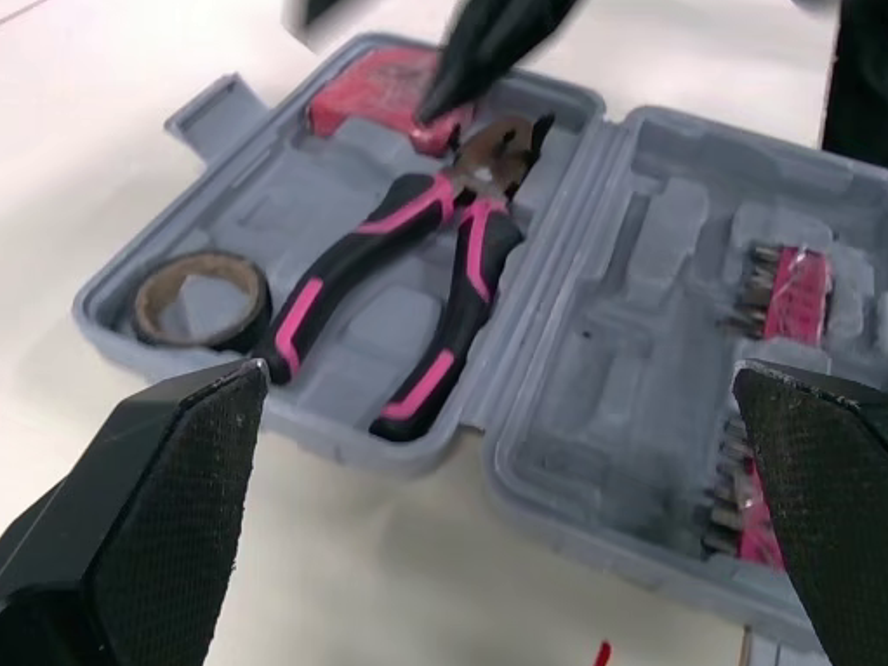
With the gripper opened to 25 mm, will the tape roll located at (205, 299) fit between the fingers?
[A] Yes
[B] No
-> B
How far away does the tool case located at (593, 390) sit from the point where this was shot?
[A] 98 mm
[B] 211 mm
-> B
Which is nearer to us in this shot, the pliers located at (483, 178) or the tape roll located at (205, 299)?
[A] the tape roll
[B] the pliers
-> A
